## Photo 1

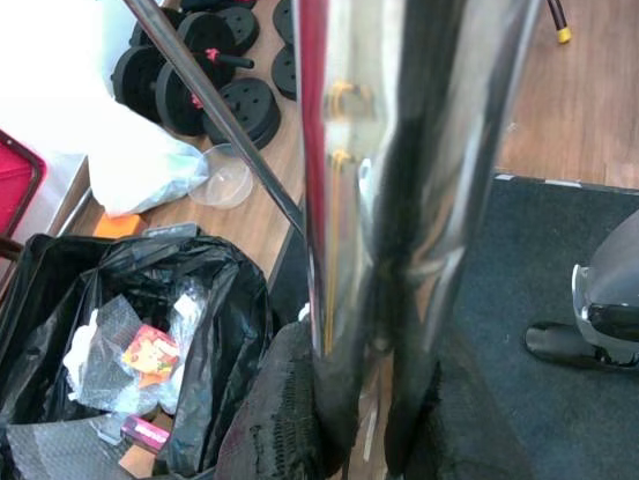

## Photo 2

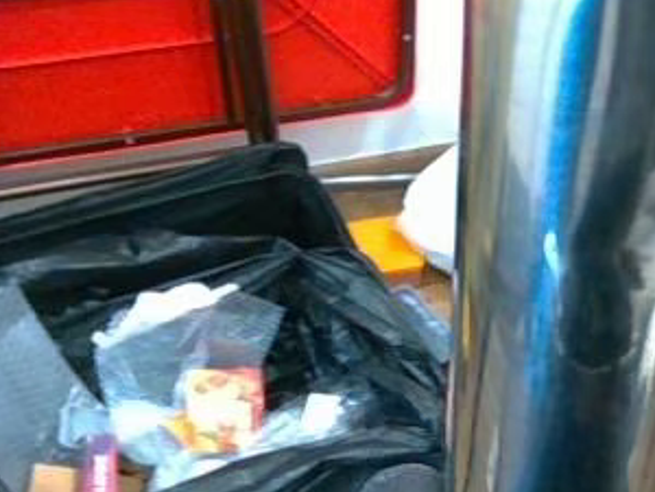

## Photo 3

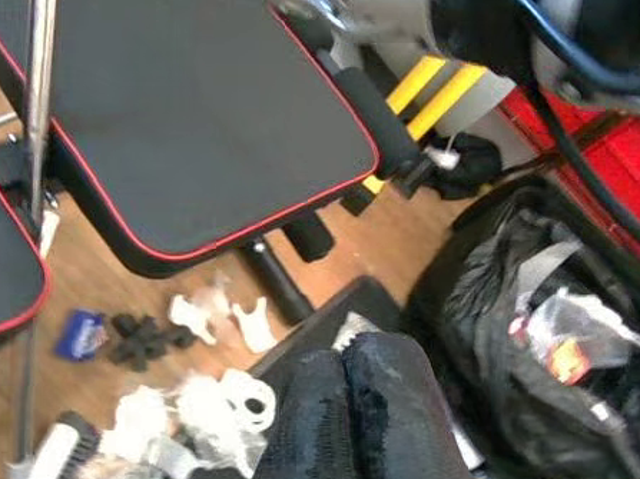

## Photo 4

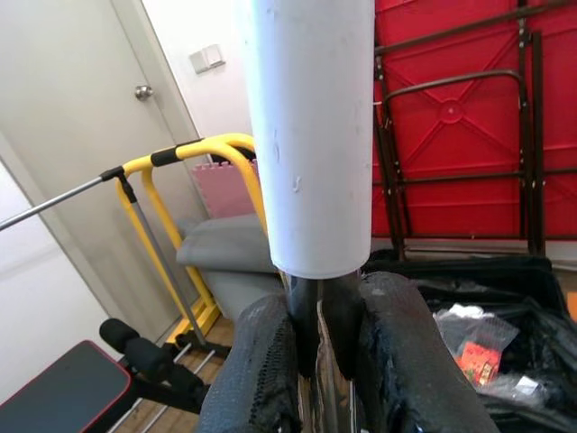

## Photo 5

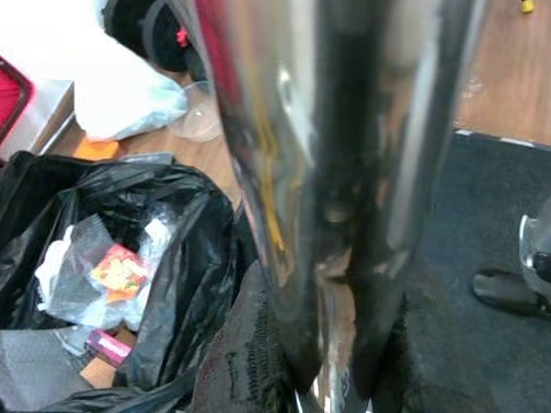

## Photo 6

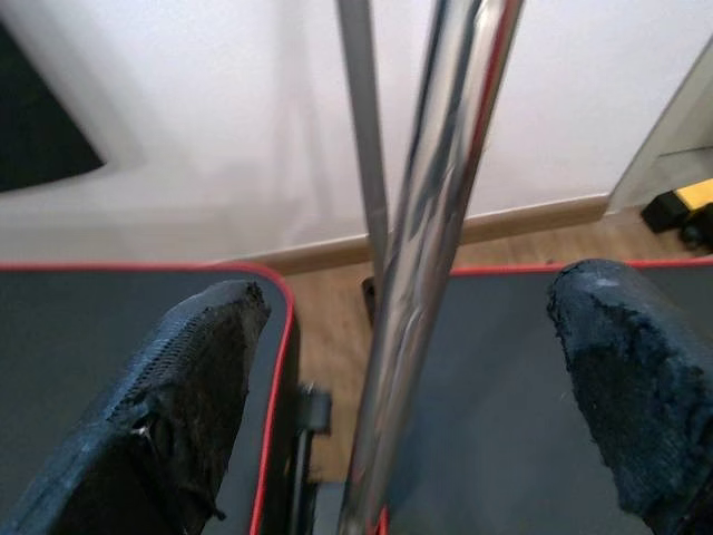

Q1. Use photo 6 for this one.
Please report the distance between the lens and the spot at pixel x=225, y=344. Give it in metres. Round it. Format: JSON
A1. {"answer_m": 0.08}

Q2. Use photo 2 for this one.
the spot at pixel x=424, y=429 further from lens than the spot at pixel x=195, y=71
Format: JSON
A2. {"answer": false}

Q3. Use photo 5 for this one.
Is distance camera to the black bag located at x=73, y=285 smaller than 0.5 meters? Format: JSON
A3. {"answer": false}

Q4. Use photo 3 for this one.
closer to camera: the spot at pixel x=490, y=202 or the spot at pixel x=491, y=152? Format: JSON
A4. {"answer": "spot at pixel x=490, y=202"}

